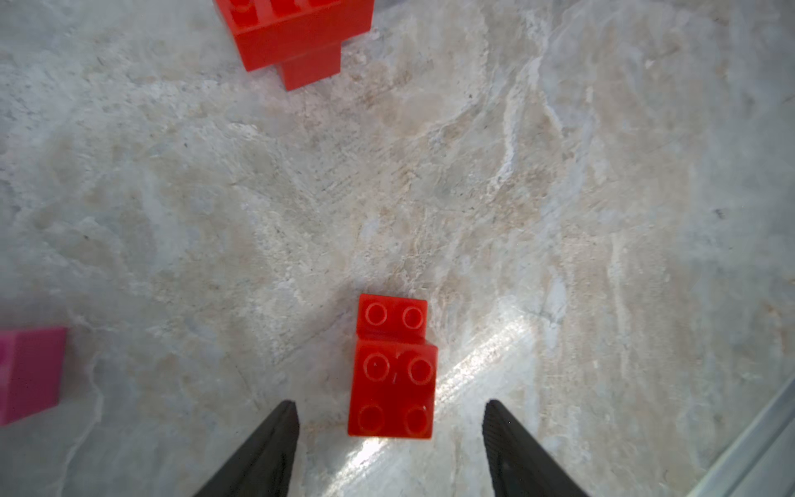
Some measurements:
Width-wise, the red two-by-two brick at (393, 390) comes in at 1.2 in.
